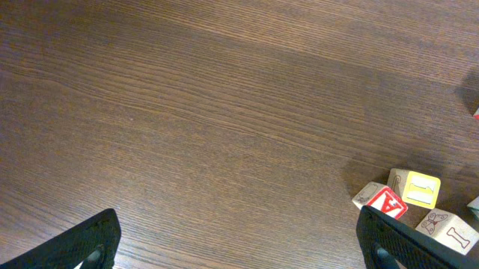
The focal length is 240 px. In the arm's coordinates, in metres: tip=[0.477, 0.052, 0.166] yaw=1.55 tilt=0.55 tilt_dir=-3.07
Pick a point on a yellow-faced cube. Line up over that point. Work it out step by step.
Yellow-faced cube: at (415, 186)
Spot straight below the gripper: (247, 181)
Gap right in the image ≈ 0.159 m
Gap up in the image ≈ -0.001 m
Image right, in the arm's axes = (cos(yaw), sin(yaw)) = (cos(1.55), sin(1.55)) = (0.021, 1.000)
Image up, in the arm's axes = (-sin(yaw), cos(yaw)) = (-1.000, 0.021)
Move = gap right × image right + gap up × image up = 0.159 × (0.021, 1.000) + (-0.001) × (-1.000, 0.021) = (0.004, 0.159) m
Target = tip + move = (0.477, 0.052) + (0.004, 0.159) = (0.481, 0.211) m
Length of the move = √(0.004² + 0.159²) = 0.159 m
Lined up before the move (within 0.02 m)? 0.159 ≥ 0.02, so no
